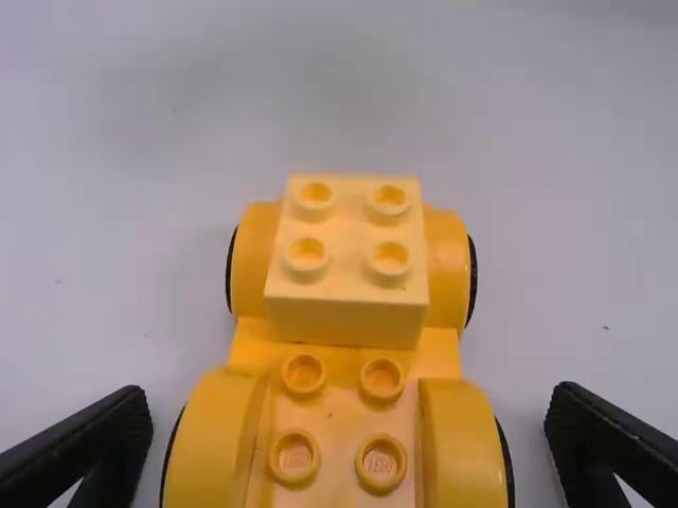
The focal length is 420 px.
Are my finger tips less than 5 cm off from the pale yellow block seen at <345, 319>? Yes.
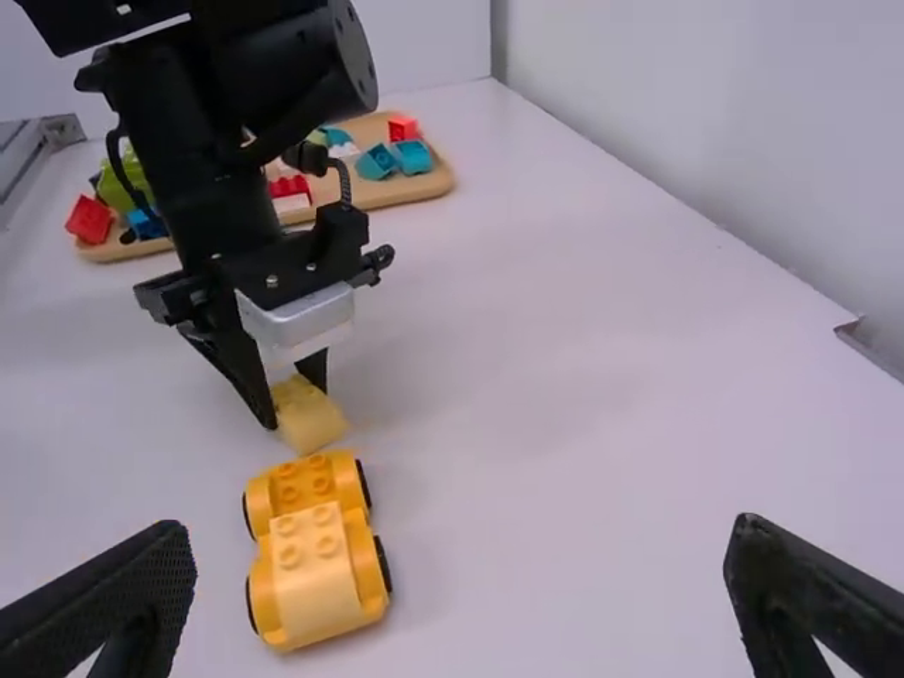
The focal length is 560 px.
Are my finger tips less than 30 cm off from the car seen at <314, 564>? Yes.
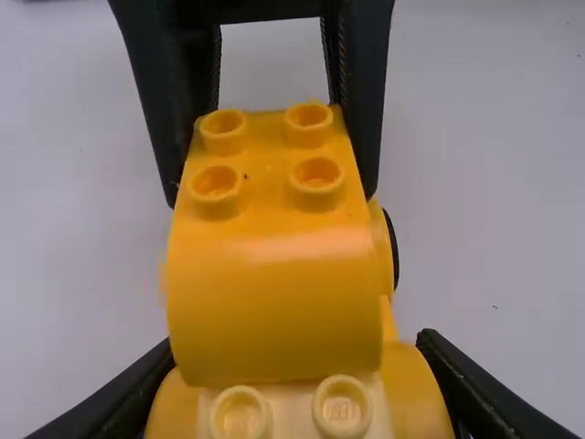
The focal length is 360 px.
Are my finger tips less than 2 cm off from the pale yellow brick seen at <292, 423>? No.
